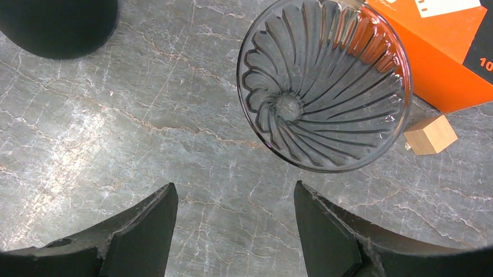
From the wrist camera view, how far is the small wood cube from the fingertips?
About 19.1 cm.
